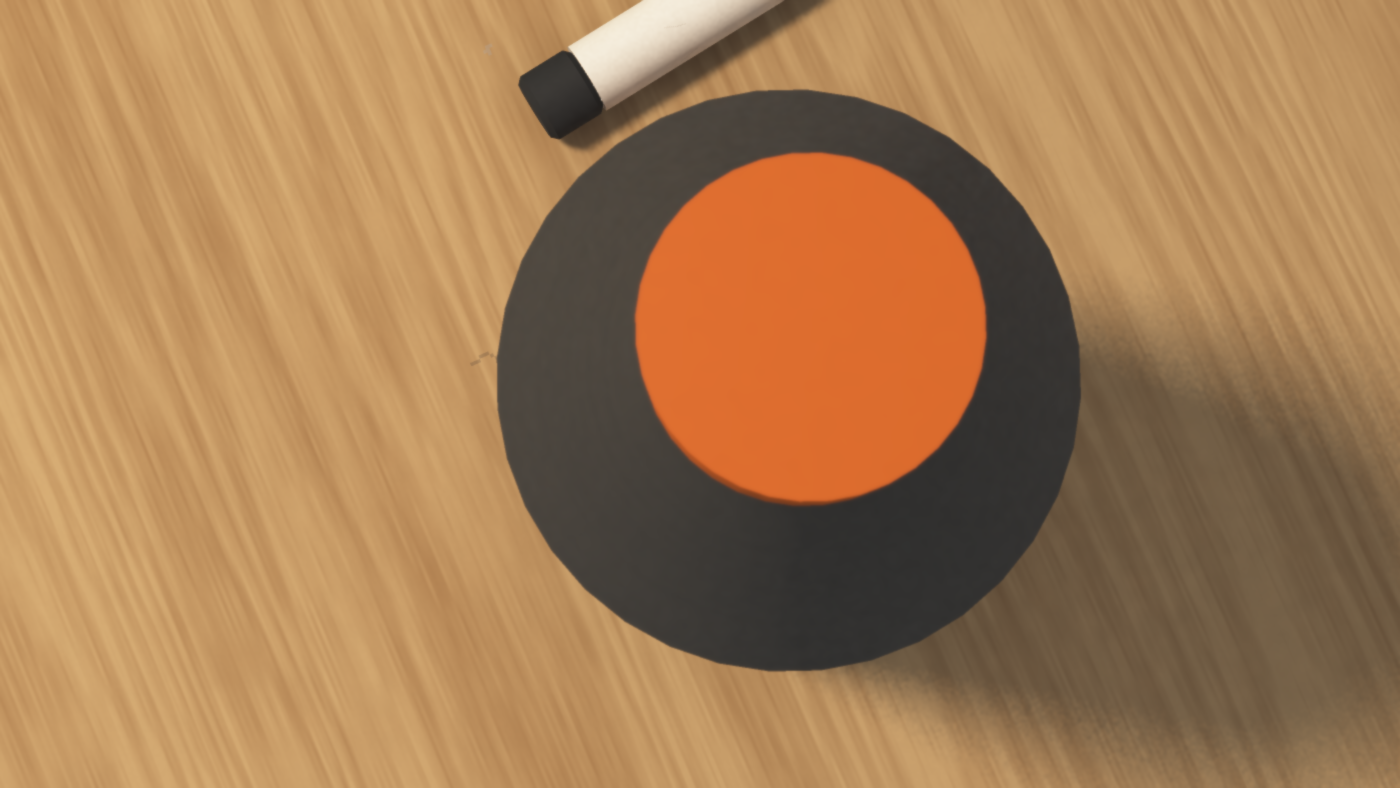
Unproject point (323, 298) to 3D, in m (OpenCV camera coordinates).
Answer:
(-0.061, -0.016, 0.358)

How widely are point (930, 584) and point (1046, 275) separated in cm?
3.6

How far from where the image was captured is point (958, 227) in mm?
222

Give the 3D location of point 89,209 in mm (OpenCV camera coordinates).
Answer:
(-100, -30, 360)

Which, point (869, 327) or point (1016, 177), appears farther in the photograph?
point (1016, 177)

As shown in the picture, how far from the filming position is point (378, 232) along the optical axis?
1.178 ft

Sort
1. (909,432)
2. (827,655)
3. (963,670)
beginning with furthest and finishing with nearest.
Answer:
(963,670) > (827,655) > (909,432)

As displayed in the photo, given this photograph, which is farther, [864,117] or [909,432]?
[864,117]

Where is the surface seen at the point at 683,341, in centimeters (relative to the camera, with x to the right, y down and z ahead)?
(-0.1, -0.4, 18.8)

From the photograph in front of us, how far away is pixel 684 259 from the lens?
189 millimetres

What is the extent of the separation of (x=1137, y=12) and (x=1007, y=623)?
102mm

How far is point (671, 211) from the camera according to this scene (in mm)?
218

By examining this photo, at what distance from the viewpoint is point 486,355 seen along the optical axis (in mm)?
358

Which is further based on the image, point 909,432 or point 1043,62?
point 1043,62

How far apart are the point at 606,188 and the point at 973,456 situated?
49 mm

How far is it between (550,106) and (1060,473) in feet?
0.46

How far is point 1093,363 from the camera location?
35.7cm

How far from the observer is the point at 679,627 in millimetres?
233

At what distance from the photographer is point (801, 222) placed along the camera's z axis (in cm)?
18.9

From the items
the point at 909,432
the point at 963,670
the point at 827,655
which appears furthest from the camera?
the point at 963,670

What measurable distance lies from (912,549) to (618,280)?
40mm

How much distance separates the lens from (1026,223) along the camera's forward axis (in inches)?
9.40

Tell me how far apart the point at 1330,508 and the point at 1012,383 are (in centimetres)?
15.2
